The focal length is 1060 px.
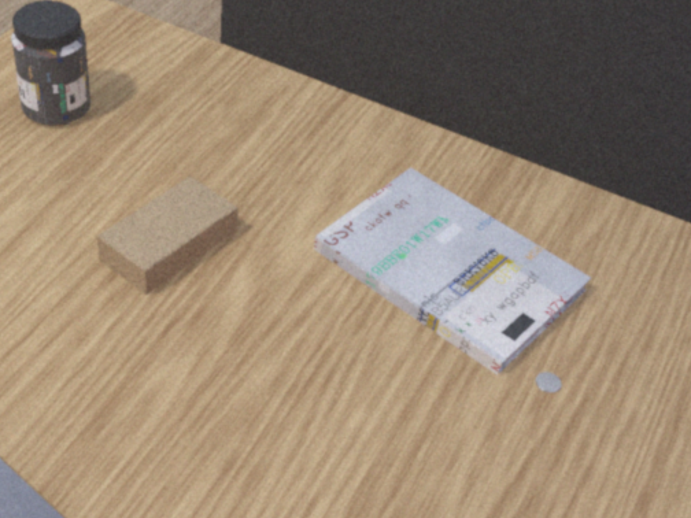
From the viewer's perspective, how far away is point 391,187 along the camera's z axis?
0.949 meters

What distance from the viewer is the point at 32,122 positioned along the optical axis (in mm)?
982

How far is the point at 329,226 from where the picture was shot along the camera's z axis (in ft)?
2.964

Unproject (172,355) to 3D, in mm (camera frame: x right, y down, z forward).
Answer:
(-133, 74, 804)

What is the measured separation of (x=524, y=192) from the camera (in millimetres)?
987

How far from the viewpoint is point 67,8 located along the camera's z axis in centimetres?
94.4

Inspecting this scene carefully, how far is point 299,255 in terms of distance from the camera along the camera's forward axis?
2.940ft

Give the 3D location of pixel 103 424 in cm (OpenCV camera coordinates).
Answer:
(-17.4, 11.9, 75.1)

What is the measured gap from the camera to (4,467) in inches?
27.64

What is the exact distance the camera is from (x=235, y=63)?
3.550 ft

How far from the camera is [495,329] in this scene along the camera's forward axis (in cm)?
84.0

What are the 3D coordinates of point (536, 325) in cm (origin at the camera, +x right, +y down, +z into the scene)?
(15.1, 5.3, 84.8)
